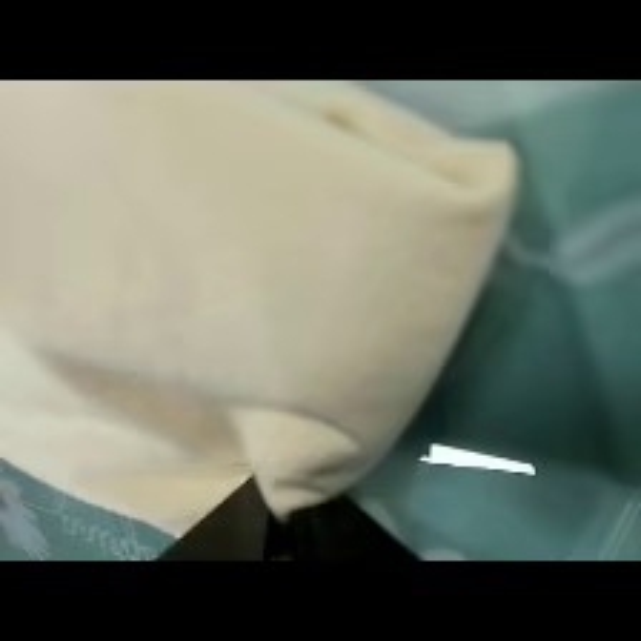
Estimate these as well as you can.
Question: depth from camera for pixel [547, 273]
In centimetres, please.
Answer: In camera coordinates, pixel [547, 273] has a depth of 11.5 cm.

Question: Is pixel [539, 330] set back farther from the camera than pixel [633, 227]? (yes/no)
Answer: Yes

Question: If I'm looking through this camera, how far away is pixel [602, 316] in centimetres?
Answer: The picture puts pixel [602, 316] at a depth of 11.2 cm.

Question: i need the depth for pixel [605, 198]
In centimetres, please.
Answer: The camera is separated from pixel [605, 198] by 10.2 cm.

